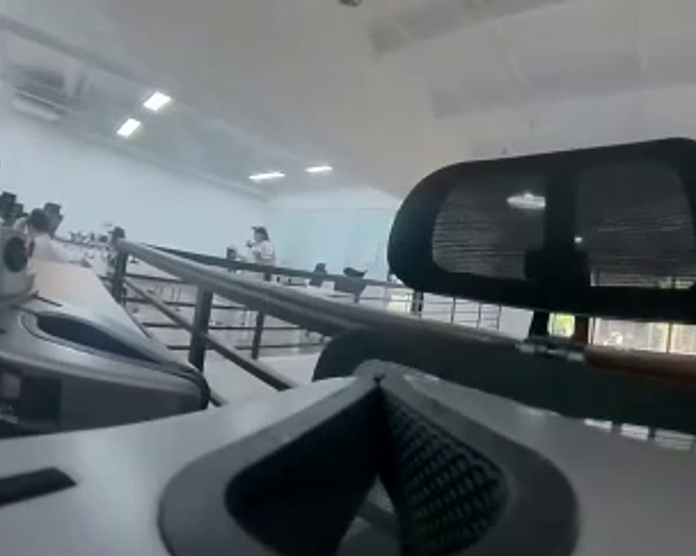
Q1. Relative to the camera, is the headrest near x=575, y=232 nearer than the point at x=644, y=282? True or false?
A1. False.

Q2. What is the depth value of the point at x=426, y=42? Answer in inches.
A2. Around 125.9 in.

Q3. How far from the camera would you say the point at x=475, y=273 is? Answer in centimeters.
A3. Around 37.2 cm.

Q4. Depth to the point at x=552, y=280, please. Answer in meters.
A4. Around 0.315 m.

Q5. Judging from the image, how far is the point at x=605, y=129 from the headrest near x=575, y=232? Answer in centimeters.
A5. Around 489.5 cm.

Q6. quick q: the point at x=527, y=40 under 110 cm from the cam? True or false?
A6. False.

